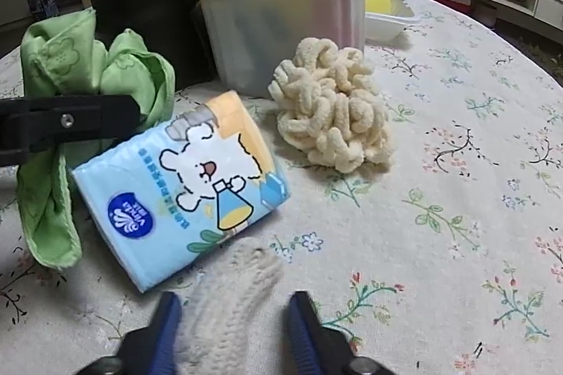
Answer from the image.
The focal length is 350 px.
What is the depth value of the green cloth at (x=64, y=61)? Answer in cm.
About 10.9 centimeters from the camera.

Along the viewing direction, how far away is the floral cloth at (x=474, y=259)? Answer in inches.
I'd say 5.1 inches.

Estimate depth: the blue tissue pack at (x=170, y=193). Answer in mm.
It's 124 millimeters away.

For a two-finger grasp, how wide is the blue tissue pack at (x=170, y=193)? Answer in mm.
The blue tissue pack at (x=170, y=193): about 51 millimeters.

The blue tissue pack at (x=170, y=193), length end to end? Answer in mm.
around 73 millimeters

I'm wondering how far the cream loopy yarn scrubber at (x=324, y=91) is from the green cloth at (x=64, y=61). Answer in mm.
120 millimeters

